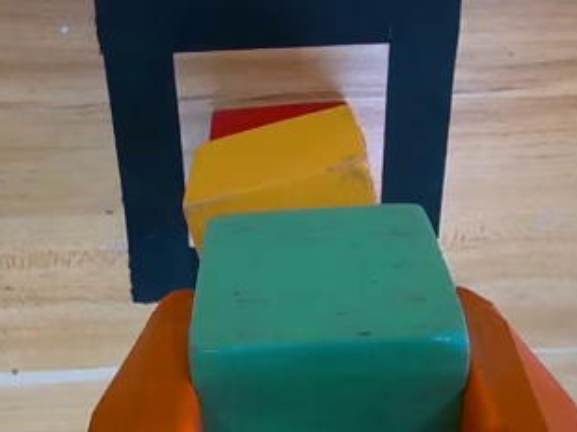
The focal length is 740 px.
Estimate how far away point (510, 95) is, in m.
0.22
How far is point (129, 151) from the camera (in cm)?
22.3
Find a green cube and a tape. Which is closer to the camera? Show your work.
Green cube: at (324, 334), depth ≈ 10.3 cm
Tape: at (278, 6), depth ≈ 20.5 cm
Compare the depths: 10.3 < 20.5
Answer: green cube
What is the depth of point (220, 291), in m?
0.11
